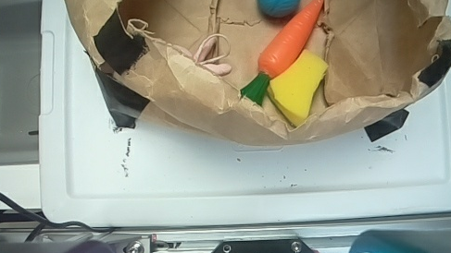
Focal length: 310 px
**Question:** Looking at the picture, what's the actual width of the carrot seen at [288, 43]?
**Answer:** 2.3 centimeters

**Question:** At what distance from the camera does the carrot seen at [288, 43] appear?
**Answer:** 25.9 centimeters

